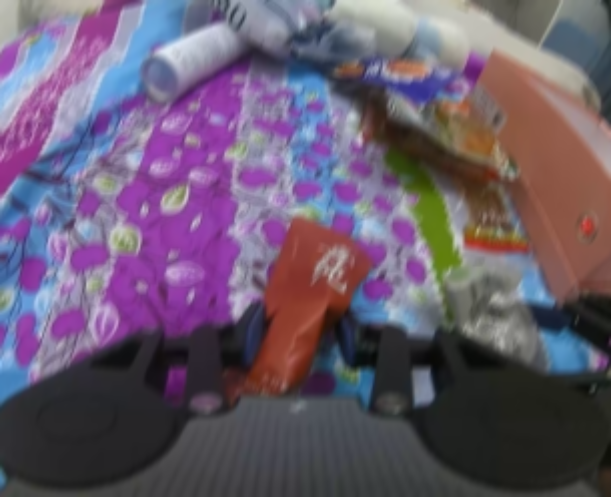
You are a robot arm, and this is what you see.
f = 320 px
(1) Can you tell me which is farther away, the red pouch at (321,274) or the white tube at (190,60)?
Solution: the white tube
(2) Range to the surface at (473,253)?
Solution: approximately 24.7 cm
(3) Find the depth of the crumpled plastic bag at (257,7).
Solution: approximately 27.2 cm
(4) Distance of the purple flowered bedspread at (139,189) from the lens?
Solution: approximately 20.0 cm
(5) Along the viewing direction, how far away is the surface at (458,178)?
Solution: approximately 29.4 cm
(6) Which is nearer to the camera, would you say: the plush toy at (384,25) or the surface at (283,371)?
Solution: the surface at (283,371)
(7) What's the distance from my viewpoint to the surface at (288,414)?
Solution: approximately 5.8 cm
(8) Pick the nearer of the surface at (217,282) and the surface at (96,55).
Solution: the surface at (217,282)
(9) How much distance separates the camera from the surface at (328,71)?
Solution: approximately 35.0 cm
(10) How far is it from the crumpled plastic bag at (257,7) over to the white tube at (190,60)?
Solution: approximately 10.2 cm
